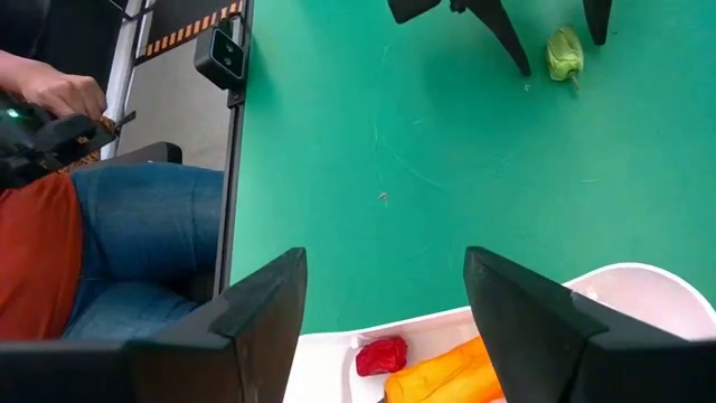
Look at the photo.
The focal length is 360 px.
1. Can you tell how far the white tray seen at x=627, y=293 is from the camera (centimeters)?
Depth: 15.6 centimeters.
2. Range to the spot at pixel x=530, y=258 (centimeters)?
I'd say 23.5 centimeters.
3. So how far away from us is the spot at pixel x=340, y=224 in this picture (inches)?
Its depth is about 11.9 inches.
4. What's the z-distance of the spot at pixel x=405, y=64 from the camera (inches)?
12.8 inches or so.
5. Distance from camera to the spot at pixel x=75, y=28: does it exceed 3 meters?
No.
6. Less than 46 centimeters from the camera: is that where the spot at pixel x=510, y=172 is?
Yes.
